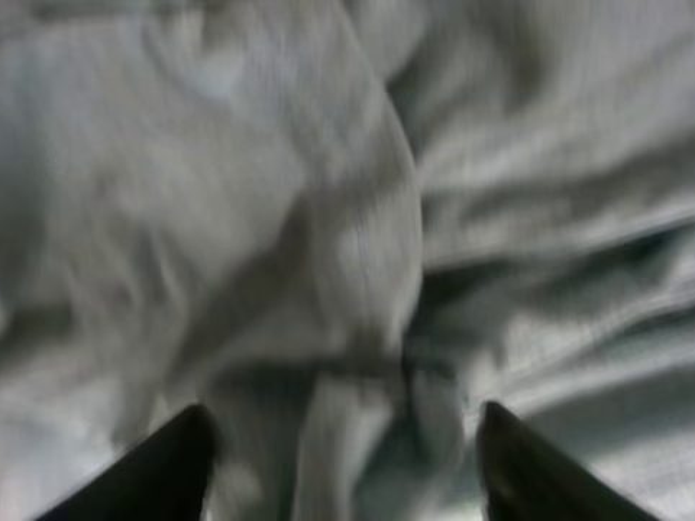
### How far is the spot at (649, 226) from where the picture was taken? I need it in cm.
~13.3 cm

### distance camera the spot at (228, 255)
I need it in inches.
~5.0 in

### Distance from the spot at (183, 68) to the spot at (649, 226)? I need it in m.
~0.133 m

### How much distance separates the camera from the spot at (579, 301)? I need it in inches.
~5.4 in

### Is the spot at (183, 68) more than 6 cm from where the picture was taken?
Yes

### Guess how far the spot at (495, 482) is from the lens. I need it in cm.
~8.4 cm

